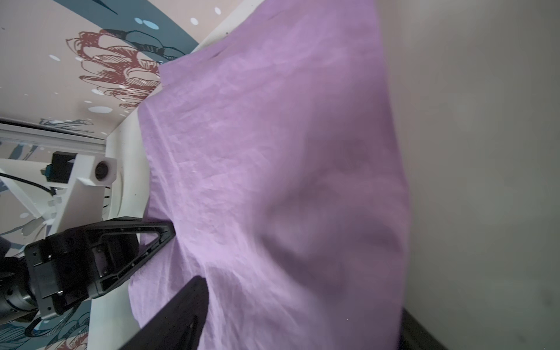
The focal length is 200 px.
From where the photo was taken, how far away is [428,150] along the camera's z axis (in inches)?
3.19

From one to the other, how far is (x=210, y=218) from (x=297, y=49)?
118mm

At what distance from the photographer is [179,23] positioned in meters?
0.230

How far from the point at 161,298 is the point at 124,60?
30.7 centimetres

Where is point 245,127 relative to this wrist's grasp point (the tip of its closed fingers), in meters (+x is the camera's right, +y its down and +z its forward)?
(-0.022, -0.078, 0.026)

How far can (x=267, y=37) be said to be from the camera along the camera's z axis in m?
0.118

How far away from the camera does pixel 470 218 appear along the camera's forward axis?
7.2cm

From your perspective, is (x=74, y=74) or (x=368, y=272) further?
(x=74, y=74)

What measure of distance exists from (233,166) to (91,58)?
32.2 cm

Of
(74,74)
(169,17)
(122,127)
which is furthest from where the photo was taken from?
(122,127)

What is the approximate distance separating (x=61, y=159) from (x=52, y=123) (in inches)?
16.56

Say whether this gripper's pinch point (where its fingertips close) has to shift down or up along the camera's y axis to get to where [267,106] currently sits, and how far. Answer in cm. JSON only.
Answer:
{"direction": "up", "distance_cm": 8.7}

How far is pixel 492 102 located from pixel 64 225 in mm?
293

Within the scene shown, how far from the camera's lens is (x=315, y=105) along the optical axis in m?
0.100

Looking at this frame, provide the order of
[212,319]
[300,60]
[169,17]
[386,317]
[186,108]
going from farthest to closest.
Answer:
[169,17] > [186,108] > [212,319] > [300,60] > [386,317]

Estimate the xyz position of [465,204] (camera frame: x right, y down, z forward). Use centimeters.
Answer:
(7.0, 1.1, 7.3)

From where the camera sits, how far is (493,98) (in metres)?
0.070

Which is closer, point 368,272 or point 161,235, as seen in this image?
point 368,272

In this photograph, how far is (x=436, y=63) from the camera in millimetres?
81

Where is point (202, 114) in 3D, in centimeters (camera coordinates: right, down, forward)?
(-5.9, -4.3, 15.1)

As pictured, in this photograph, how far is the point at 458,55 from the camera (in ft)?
0.251

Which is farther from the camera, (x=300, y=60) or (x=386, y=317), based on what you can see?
(x=300, y=60)

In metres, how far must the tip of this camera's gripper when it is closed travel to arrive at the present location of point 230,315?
0.064

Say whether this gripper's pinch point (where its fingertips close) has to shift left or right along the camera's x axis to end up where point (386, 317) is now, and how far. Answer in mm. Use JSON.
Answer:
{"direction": "right", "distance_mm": 39}

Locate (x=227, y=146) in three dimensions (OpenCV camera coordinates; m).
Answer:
(-0.034, -0.017, 0.130)

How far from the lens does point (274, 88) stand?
4.40 inches

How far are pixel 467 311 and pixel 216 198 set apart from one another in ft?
0.443
